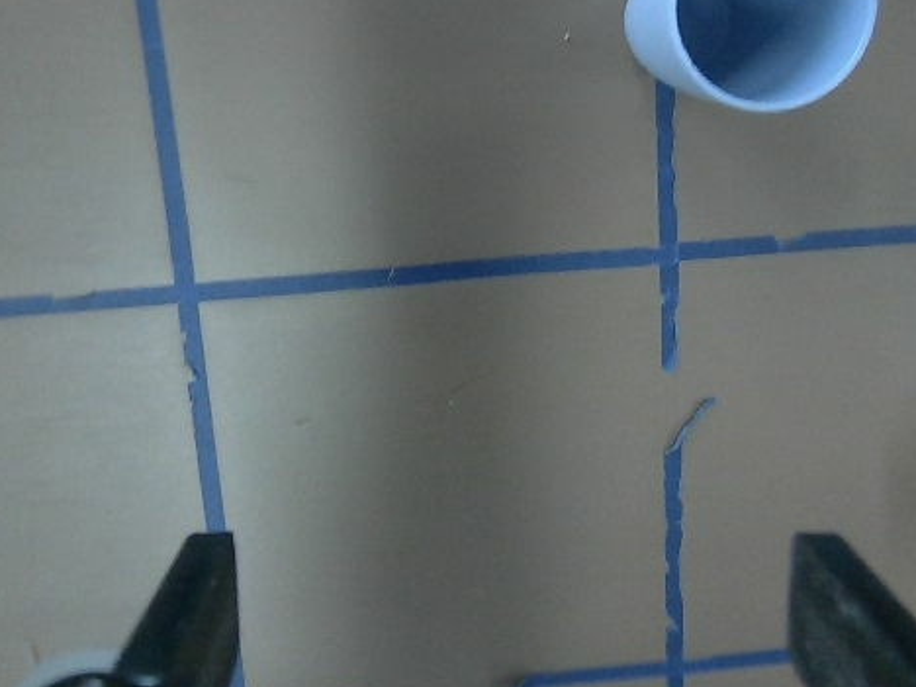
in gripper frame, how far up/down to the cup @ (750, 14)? 13.0 cm up.
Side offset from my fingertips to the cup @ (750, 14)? 13.7 cm to the right.
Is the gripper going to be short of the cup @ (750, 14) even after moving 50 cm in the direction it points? No.
